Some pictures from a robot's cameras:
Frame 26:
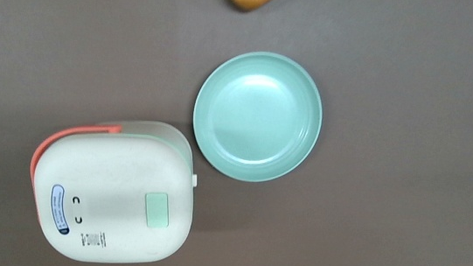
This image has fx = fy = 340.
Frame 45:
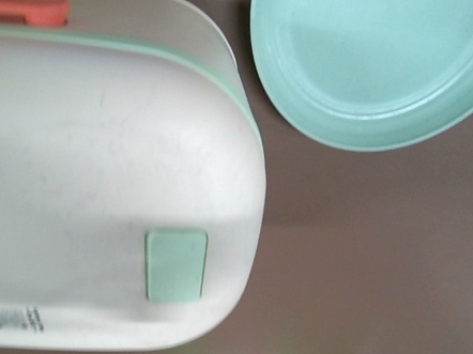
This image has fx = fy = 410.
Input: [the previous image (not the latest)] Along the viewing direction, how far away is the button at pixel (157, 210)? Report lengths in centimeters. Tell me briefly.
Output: Approximately 39.9 cm.
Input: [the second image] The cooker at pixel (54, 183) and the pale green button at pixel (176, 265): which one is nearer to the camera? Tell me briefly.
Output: The cooker is closer.
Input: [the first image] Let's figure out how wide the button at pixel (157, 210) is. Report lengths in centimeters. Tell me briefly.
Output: About 2.6 cm across.
